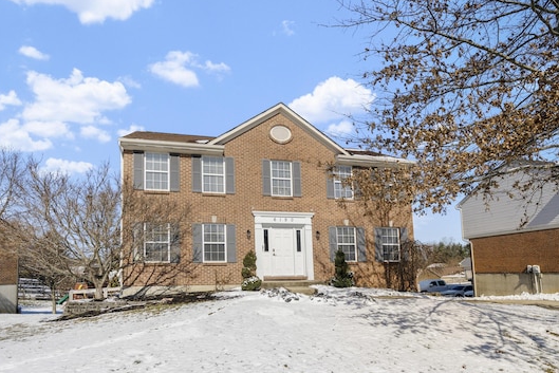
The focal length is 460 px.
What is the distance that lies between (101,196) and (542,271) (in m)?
22.2

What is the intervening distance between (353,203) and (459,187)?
10.8 metres

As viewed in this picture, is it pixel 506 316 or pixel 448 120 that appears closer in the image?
pixel 448 120

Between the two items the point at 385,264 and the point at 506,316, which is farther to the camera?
the point at 385,264

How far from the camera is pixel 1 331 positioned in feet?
39.1

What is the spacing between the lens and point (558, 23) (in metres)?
9.48

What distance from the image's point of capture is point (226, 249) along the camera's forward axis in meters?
17.4

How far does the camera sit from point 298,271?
18.3 meters

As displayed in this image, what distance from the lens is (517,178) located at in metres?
26.4

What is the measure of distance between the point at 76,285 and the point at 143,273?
1672 centimetres

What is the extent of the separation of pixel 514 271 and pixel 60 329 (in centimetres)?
2404

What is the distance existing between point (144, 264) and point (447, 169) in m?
11.3

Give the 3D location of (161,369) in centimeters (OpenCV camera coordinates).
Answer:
(-177, 274, 685)

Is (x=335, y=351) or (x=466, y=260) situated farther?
(x=466, y=260)

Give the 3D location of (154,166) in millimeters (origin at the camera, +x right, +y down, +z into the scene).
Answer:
(-4636, -741, 17249)

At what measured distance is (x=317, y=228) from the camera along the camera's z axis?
18.9 meters

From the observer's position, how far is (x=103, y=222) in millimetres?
13990

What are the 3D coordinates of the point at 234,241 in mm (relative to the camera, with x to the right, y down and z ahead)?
(-1728, 2090, 17550)

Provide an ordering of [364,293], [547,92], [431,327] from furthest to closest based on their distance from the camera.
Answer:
[364,293] > [431,327] > [547,92]

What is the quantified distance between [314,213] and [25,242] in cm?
1039

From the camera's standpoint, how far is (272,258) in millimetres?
18084

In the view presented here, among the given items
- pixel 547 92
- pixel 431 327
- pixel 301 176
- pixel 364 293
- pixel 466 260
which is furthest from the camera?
pixel 466 260

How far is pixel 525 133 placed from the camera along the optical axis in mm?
7850
